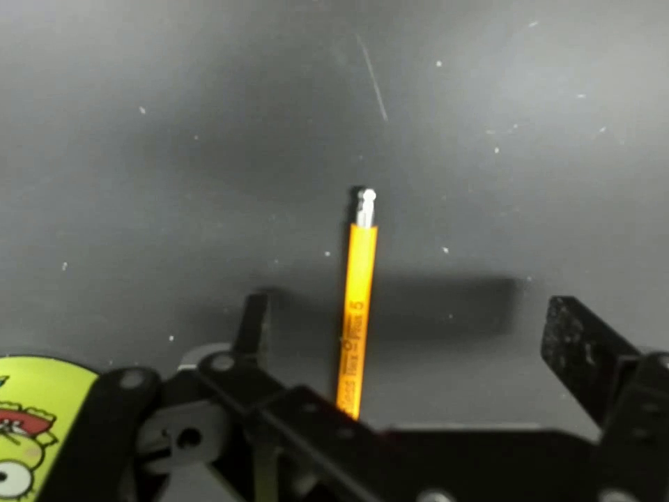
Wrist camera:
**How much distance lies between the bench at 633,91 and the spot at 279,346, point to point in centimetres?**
about 14.1 cm

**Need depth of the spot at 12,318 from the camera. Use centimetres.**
about 16.0 cm

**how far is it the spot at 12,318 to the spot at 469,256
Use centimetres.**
about 15.1 cm

